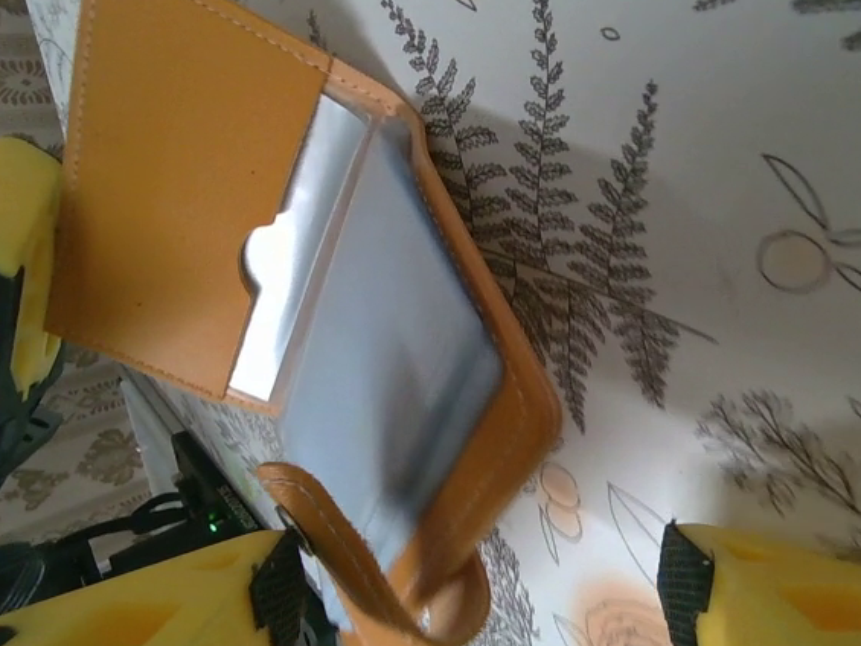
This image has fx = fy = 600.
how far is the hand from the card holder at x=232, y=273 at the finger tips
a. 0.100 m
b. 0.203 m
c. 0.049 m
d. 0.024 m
a.
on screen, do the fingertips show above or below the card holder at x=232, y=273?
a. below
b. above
a.
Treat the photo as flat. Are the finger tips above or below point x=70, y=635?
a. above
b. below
a.
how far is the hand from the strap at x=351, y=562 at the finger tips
0.021 m
